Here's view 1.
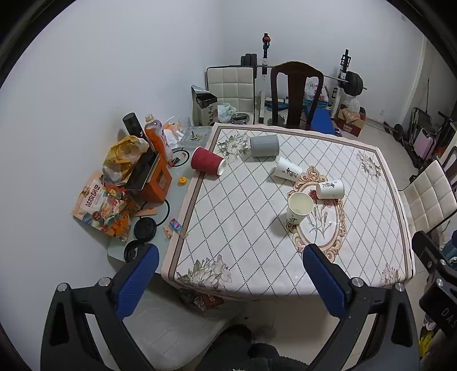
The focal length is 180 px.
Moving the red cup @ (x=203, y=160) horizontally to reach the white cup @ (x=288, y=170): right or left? right
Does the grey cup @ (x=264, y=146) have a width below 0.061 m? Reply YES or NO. NO
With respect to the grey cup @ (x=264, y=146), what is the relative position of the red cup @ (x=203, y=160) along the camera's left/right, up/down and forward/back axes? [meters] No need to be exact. left: 0.22; down: 0.06; back: 0.02
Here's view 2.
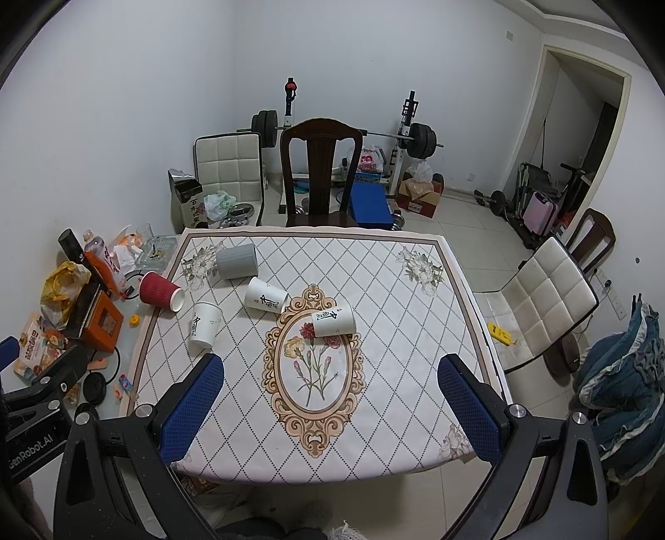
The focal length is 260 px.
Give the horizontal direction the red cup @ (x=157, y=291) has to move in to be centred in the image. right
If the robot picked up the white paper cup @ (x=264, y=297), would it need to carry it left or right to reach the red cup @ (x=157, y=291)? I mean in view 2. left
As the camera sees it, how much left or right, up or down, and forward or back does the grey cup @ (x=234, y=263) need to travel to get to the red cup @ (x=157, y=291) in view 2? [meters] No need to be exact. left: 0.18; down: 0.07; back: 0.08
